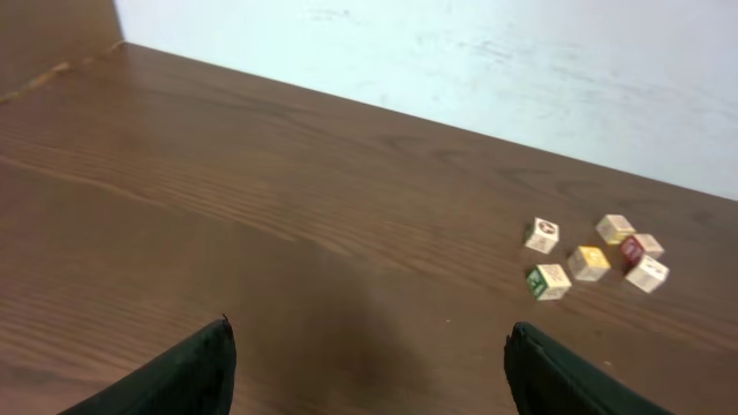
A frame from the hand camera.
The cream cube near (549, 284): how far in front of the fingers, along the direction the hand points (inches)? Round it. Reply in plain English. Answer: The approach depth from the fingertips to the cream cube near (549, 284) is about 10 in.
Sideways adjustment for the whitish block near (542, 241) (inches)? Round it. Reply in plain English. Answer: The left/right gap between the gripper fingers and the whitish block near (542, 241) measures 8 in right.
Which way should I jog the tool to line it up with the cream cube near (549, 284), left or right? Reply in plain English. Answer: To line up with the cream cube near (549, 284), the gripper must shift right.
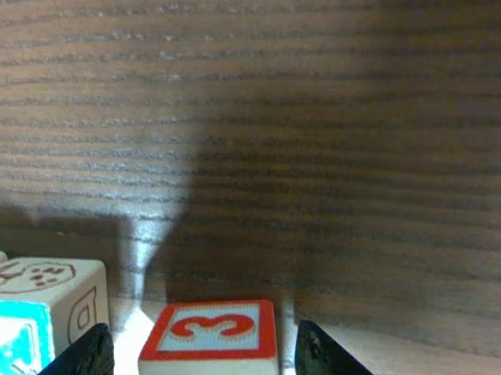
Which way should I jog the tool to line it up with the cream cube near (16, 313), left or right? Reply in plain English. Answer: To line up with the cream cube near (16, 313), the gripper must shift left.
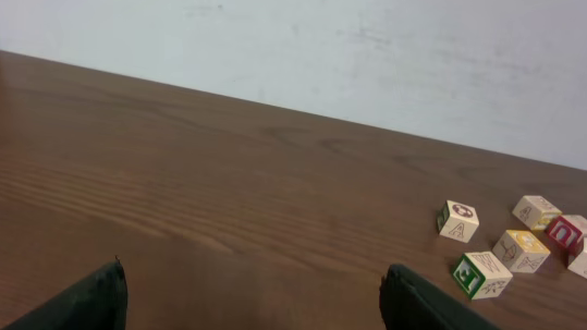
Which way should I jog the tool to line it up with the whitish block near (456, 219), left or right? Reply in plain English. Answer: To line up with the whitish block near (456, 219), the gripper must shift right.
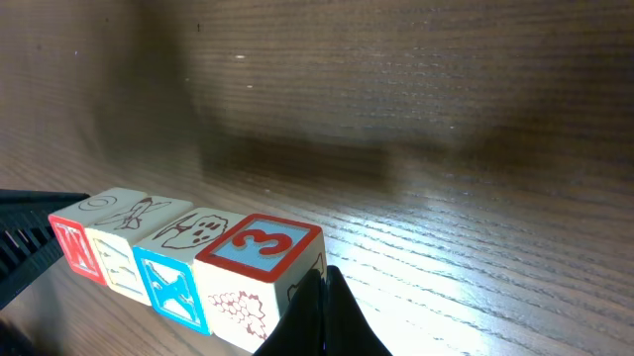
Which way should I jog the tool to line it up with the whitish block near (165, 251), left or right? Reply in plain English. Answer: To line up with the whitish block near (165, 251), the gripper must shift left.
